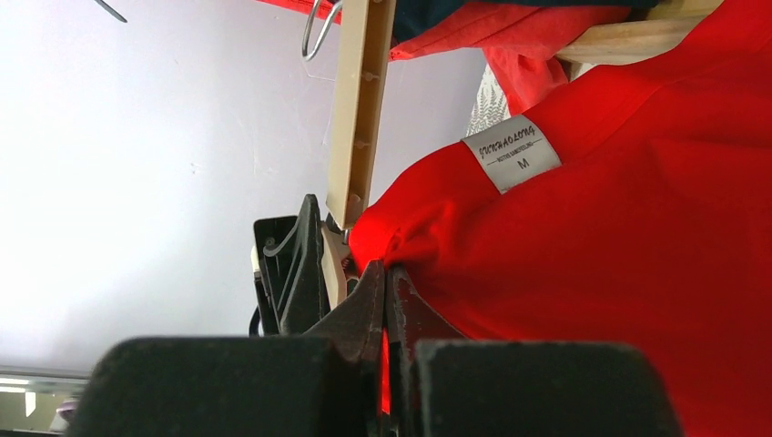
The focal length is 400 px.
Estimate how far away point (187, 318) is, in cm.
72.8
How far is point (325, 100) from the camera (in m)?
0.619
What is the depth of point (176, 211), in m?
0.652
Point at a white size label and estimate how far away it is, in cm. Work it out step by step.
Position in the image: (512, 150)
Edges: (481, 166), (544, 136)
Size in the image = sqrt((544 - 481)^2 + (166 - 136)^2) = 70 px
Actual size: about 3.2 cm
Distance = focal length * actual size / size in the image = 400 * 3.2 / 70 = 18.3 cm
